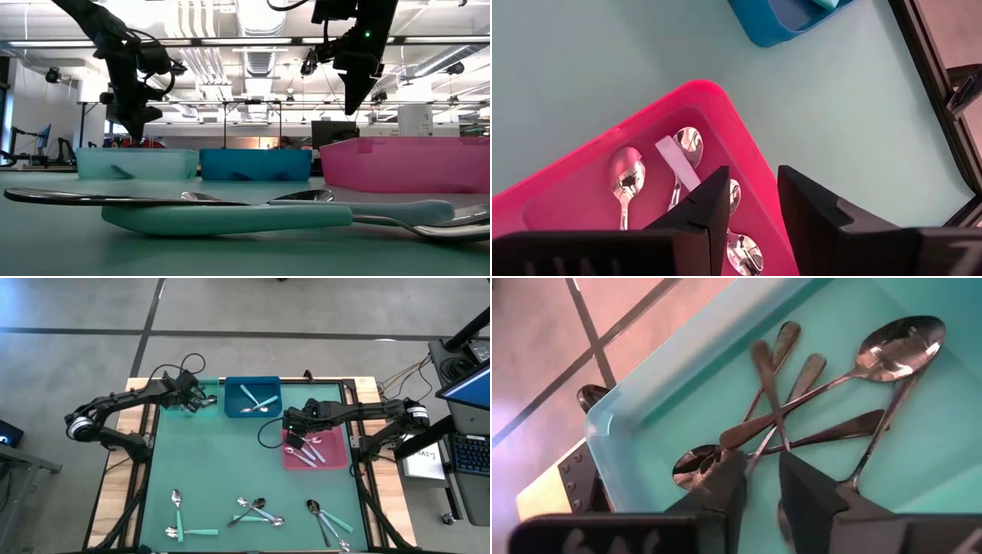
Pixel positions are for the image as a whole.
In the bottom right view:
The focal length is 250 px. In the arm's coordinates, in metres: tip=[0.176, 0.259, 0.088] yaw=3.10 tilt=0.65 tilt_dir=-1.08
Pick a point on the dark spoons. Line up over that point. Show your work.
Dark spoons: at (813, 393)
Where the gripper would land: (797, 464)
Error right in the picture ~ 0.018 m
Error up in the picture ~ 0.056 m
Picture right, in the arm's axes = (cos(yaw), sin(yaw)) = (cos(3.10), sin(3.10)) = (-0.999, 0.042)
Picture up, in the arm's axes = (-sin(yaw), cos(yaw)) = (-0.042, -0.999)
Move = error right * picture right + error up * picture up = 0.018 * (-0.999, 0.042) + 0.056 * (-0.042, -0.999) = (-0.020, -0.055) m
Goal = tip + move = (0.176, 0.259) + (-0.020, -0.055) = (0.156, 0.204) m
Length of the move = sqrt((-0.020)**2 + (-0.055)**2) = 0.059 m
Lined up already (within 0.02 m)? 0.059 >= 0.02, so no
